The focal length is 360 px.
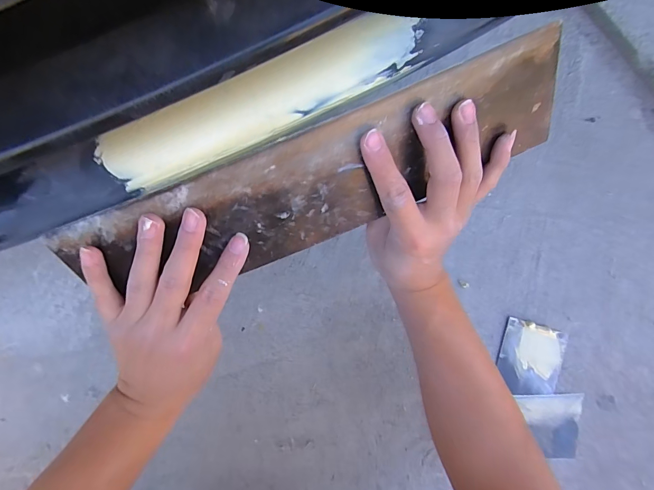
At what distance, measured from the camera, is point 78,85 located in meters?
0.18

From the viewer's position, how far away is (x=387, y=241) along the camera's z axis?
0.947 feet

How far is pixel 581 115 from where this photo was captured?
0.49m

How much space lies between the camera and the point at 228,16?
0.17 m

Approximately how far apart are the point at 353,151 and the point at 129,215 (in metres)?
0.15

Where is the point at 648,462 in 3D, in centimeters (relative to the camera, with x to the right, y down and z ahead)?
(38.2, 25.8, 42.6)

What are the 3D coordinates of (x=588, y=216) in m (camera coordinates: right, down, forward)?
(0.342, -0.038, 0.470)

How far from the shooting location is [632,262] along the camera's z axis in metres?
0.46

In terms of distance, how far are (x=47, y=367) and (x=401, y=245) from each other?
50.6 centimetres

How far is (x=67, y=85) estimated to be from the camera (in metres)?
0.18

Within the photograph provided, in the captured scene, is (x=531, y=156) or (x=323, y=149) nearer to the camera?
(x=323, y=149)

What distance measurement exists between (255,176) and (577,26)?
1.878ft

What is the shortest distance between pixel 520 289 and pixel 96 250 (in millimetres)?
462

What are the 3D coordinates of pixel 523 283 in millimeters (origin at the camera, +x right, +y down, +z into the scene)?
(254, 49, 464)

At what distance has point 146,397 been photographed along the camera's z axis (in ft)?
0.90

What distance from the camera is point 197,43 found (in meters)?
0.18

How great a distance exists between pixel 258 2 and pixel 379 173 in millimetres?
120

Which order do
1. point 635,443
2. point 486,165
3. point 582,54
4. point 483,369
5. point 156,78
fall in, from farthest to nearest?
1. point 582,54
2. point 635,443
3. point 483,369
4. point 486,165
5. point 156,78

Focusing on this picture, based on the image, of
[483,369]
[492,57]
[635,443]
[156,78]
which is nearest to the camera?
[156,78]

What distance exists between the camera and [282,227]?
10.63 inches

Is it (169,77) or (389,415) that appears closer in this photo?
(169,77)

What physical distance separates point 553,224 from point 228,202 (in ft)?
1.40

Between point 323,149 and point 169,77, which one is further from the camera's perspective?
point 323,149
